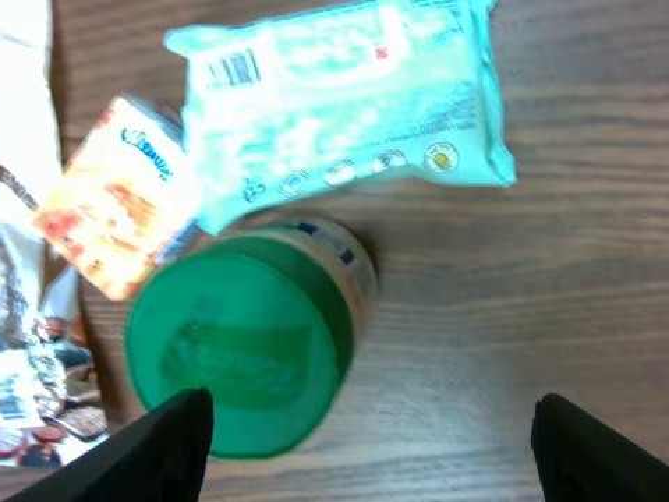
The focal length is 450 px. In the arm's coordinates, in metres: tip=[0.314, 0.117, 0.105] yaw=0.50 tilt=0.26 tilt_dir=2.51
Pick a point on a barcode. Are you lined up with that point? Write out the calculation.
Barcode: pixel (234, 71)
Where the gripper would land: (404, 279)
Error right in the picture ≈ -0.064 m
Error up in the picture ≈ 0.085 m
Picture right, in the arm's axes = (cos(yaw), sin(yaw)) = (cos(0.50), sin(0.50)) = (0.878, 0.479)
Picture up, in the arm's axes = (-sin(yaw), cos(yaw)) = (-0.479, 0.878)
Move = error right × picture right + error up × picture up = -0.064 × (0.878, 0.479) + 0.085 × (-0.479, 0.878) = (-0.097, 0.044) m
Target = tip + move = (0.314, 0.117) + (-0.097, 0.044) = (0.217, 0.161) m
Distance to move = √((-0.097)² + 0.044²) = 0.107 m
Lined up (within 0.02 m)? 0.107 ≥ 0.02, so no
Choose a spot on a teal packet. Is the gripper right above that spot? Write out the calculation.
Teal packet: pixel (343, 92)
Where the gripper would land: (404, 279)
Error right in the picture ≈ -0.022 m
Error up in the picture ≈ 0.077 m
Picture right, in the arm's axes = (cos(yaw), sin(yaw)) = (cos(0.50), sin(0.50)) = (0.878, 0.479)
Picture up, in the arm's axes = (-sin(yaw), cos(yaw)) = (-0.479, 0.878)
Move = error right × picture right + error up × picture up = -0.022 × (0.878, 0.479) + 0.077 × (-0.479, 0.878) = (-0.056, 0.057) m
Target = tip + move = (0.314, 0.117) + (-0.056, 0.057) = (0.258, 0.174) m
Distance to move = √((-0.056)² + 0.057²) = 0.080 m
Lined up (within 0.02 m)? 0.080 ≥ 0.02, so no
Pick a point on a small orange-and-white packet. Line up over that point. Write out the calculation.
Small orange-and-white packet: pixel (114, 216)
Where the gripper would land: (404, 279)
Error right in the picture ≈ -0.121 m
Error up in the picture ≈ 0.029 m
Picture right, in the arm's axes = (cos(yaw), sin(yaw)) = (cos(0.50), sin(0.50)) = (0.878, 0.479)
Picture up, in the arm's axes = (-sin(yaw), cos(yaw)) = (-0.479, 0.878)
Move = error right × picture right + error up × picture up = -0.121 × (0.878, 0.479) + 0.029 × (-0.479, 0.878) = (-0.120, -0.032) m
Target = tip + move = (0.314, 0.117) + (-0.120, -0.032) = (0.194, 0.085) m
Distance to move = √((-0.120)² + (-0.032)²) = 0.124 m
Lined up before the move (within 0.02 m)? 0.124 ≥ 0.02, so no
